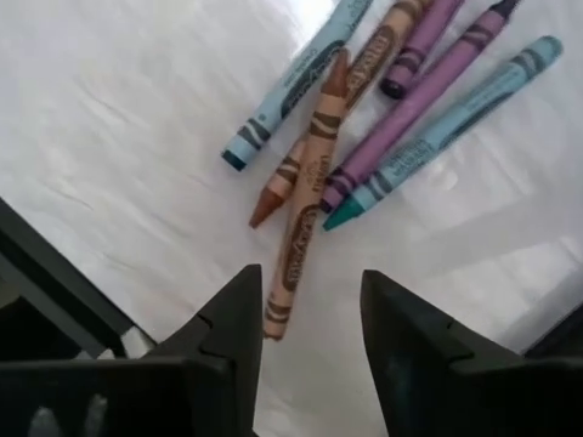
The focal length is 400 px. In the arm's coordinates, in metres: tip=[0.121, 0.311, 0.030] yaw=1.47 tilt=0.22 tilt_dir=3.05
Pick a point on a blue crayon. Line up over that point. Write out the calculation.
Blue crayon: pixel (537, 56)
Spot straight below the gripper: (309, 267)
Error right in the picture ≈ 0.071 m
Error up in the picture ≈ 0.067 m
Picture right, in the arm's axes = (cos(yaw), sin(yaw)) = (cos(1.47), sin(1.47)) = (0.101, 0.995)
Picture up, in the arm's axes = (-sin(yaw), cos(yaw)) = (-0.995, 0.101)
Move = error right × picture right + error up × picture up = 0.071 × (0.101, 0.995) + 0.067 × (-0.995, 0.101) = (-0.059, 0.077) m
Target = tip + move = (0.121, 0.311) + (-0.059, 0.077) = (0.062, 0.388) m
Length of the move = √((-0.059)² + 0.077²) = 0.097 m
Lined up already (within 0.02 m)? 0.097 ≥ 0.02, so no
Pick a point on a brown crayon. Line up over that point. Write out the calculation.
Brown crayon: pixel (329, 111)
Spot straight below the gripper: (309, 267)
Error right in the picture ≈ 0.005 m
Error up in the picture ≈ 0.050 m
Picture right, in the arm's axes = (cos(yaw), sin(yaw)) = (cos(1.47), sin(1.47)) = (0.101, 0.995)
Picture up, in the arm's axes = (-sin(yaw), cos(yaw)) = (-0.995, 0.101)
Move = error right × picture right + error up × picture up = 0.005 × (0.101, 0.995) + 0.050 × (-0.995, 0.101) = (-0.049, 0.010) m
Target = tip + move = (0.121, 0.311) + (-0.049, 0.010) = (0.072, 0.321) m
Length of the move = √((-0.049)² + 0.010²) = 0.050 m
Lined up already (within 0.02 m)? 0.050 ≥ 0.02, so no
